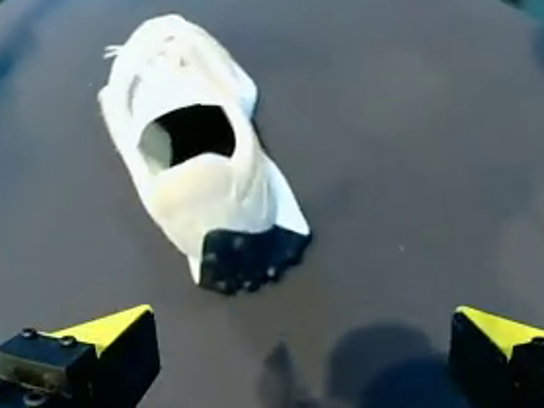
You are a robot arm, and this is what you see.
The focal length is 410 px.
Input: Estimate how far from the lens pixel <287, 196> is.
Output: 30.8 cm.
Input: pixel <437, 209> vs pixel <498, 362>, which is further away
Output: Pixel <437, 209>.
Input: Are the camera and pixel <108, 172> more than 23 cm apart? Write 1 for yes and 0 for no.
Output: 1
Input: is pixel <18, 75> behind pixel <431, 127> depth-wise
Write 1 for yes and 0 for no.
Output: 1
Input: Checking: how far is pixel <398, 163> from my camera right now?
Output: 30.9 cm.
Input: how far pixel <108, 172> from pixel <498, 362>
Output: 38.6 cm.
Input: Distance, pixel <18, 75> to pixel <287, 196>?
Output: 52.8 cm.
